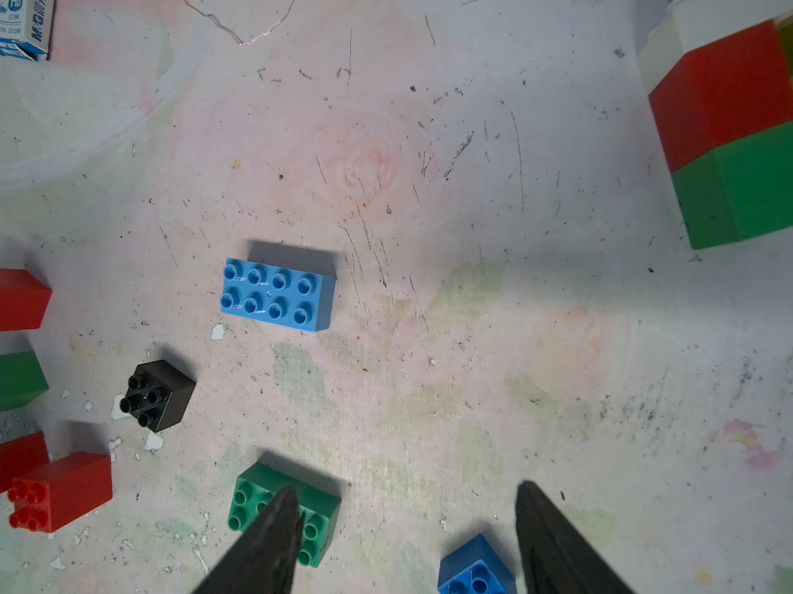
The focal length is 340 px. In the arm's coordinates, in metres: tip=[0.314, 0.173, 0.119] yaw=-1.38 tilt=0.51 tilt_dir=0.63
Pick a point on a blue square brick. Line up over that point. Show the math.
Blue square brick: at (267, 293)
Spot straight below the gripper: (443, 394)
Error right in the picture ~ -0.105 m
Error up in the picture ~ 0.055 m
Picture right, in the arm's axes = (cos(yaw), sin(yaw)) = (cos(-1.38), sin(-1.38)) = (0.190, -0.982)
Picture up, in the arm's axes = (-sin(yaw), cos(yaw)) = (0.982, 0.190)
Move = error right * picture right + error up * picture up = -0.105 * (0.190, -0.982) + 0.055 * (0.982, 0.190) = (0.034, 0.114) m
New position = tip + move = (0.314, 0.173) + (0.034, 0.114) = (0.348, 0.287) m
Length of the move = sqrt(0.034**2 + 0.114**2) = 0.119 m
Lined up before the move (within 0.02 m)? 0.119 >= 0.02, so no
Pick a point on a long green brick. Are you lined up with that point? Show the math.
Long green brick: at (260, 480)
Spot straight below the gripper: (443, 394)
Error right in the picture ~ -0.112 m
Error up in the picture ~ -0.055 m
Picture right, in the arm's axes = (cos(yaw), sin(yaw)) = (cos(-1.38), sin(-1.38)) = (0.190, -0.982)
Picture up, in the arm's axes = (-sin(yaw), cos(yaw)) = (0.982, 0.190)
Move = error right * picture right + error up * picture up = -0.112 * (0.190, -0.982) + (-0.055) * (0.982, 0.190) = (-0.075, 0.100) m
New position = tip + move = (0.314, 0.173) + (-0.075, 0.100) = (0.239, 0.273) m
Length of the move = sqrt((-0.075)**2 + 0.100**2) = 0.125 m
Lined up (within 0.02 m)? 0.125 >= 0.02, so no
